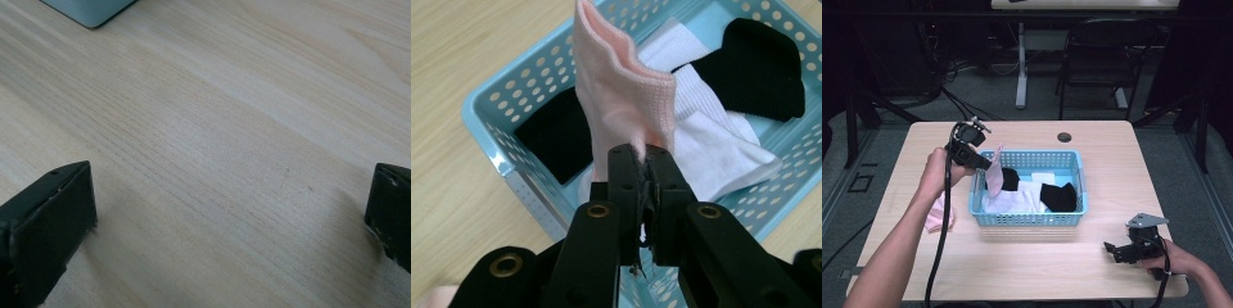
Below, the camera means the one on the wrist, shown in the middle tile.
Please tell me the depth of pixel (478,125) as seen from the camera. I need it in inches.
7.7 inches.
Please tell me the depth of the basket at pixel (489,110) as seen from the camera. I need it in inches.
8.7 inches.
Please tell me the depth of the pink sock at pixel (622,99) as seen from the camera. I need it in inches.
4.9 inches.
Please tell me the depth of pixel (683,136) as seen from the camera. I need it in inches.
9.9 inches.
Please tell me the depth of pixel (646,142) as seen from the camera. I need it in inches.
5.2 inches.
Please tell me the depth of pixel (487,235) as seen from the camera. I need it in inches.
10.3 inches.
